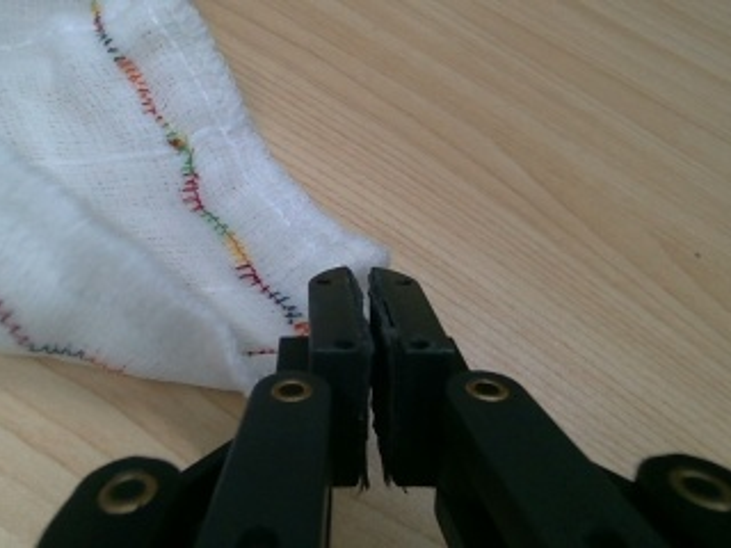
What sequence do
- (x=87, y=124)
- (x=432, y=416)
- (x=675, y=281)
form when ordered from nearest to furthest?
(x=432, y=416) < (x=87, y=124) < (x=675, y=281)

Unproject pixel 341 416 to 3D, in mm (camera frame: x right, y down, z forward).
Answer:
(-4, 21, 74)

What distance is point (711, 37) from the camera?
0.236m

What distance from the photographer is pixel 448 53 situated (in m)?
0.191

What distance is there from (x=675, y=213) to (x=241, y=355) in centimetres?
15.9

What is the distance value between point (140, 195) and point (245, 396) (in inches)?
2.60

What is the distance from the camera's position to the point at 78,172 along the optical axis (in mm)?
124

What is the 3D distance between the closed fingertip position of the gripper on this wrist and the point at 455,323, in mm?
38

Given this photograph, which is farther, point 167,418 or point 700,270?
point 700,270

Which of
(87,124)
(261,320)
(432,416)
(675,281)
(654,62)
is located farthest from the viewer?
(654,62)

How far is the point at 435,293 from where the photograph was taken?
14.2 centimetres

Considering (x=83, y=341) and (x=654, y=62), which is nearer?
(x=83, y=341)

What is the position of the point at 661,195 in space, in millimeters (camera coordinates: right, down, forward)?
(102, -27, 182)

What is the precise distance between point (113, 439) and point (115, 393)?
10mm

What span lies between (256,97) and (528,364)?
0.382 ft

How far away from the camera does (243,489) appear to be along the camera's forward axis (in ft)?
0.164

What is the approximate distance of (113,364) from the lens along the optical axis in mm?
102

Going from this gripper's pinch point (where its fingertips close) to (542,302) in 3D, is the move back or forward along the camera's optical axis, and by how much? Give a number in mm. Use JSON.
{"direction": "forward", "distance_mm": 37}

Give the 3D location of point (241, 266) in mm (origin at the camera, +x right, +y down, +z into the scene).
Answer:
(-29, -2, 114)

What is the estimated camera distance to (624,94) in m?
0.203

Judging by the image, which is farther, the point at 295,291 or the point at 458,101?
the point at 458,101

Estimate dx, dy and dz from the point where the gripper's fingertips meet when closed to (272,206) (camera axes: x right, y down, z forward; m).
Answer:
(-0.022, -0.024, 0.012)

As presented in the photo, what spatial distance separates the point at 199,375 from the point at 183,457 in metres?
0.028

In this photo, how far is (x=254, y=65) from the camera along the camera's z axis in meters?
0.166

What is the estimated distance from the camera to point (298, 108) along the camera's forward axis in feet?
0.530

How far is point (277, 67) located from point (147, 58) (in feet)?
0.148

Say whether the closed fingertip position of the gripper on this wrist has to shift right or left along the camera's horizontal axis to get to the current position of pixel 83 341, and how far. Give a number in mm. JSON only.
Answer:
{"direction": "left", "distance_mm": 52}
